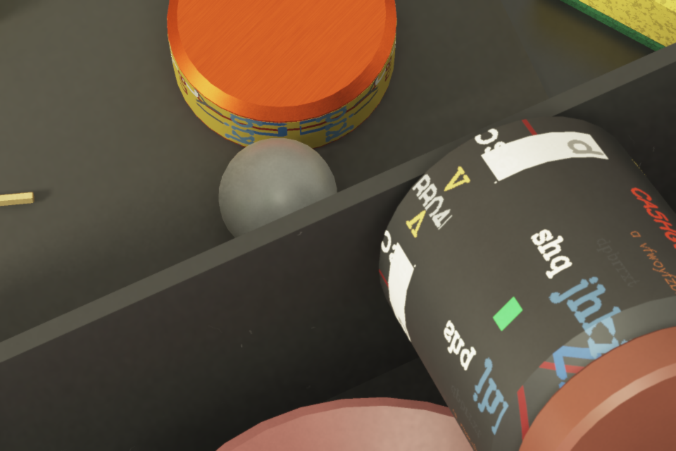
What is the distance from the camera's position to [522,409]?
0.45 metres

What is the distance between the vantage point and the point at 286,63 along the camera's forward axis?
26.45 inches

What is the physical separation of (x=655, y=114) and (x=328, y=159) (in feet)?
0.57

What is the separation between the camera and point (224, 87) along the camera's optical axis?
2.192 ft

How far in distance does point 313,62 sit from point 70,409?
0.607ft

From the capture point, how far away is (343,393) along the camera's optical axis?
0.66 metres

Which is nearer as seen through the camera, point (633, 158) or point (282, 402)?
point (633, 158)

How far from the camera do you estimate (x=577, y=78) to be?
2.328ft

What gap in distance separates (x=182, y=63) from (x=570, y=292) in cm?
25.9

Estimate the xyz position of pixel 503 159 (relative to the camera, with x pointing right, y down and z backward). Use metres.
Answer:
(0.044, -0.018, -0.491)

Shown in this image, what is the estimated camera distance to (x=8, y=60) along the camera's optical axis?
2.336 feet

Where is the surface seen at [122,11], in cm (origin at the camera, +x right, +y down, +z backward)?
(-8.4, -8.3, -72.0)

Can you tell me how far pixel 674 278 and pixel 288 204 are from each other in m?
0.21

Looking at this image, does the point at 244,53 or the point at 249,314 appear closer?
the point at 249,314

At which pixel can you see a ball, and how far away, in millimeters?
(272, 183), 645 millimeters

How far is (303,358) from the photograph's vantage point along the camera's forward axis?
0.60 m

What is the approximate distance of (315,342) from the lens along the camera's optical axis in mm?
594
